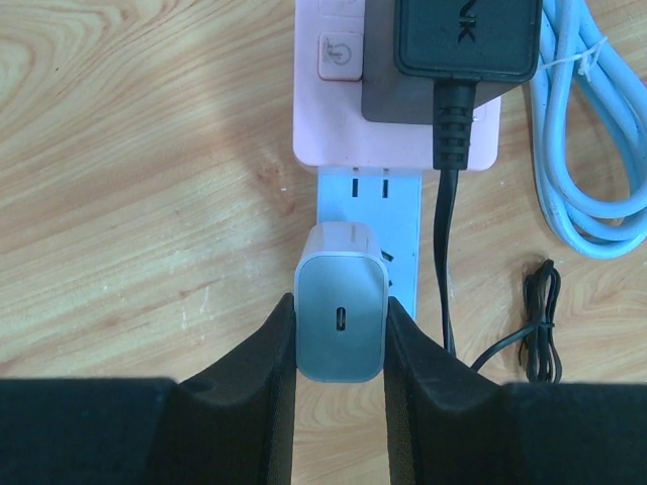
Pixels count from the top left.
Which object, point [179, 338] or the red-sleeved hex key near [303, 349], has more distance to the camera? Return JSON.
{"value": null}
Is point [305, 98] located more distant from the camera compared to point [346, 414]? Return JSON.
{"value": false}
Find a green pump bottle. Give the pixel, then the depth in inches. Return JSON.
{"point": null, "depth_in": null}
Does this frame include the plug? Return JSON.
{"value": true}
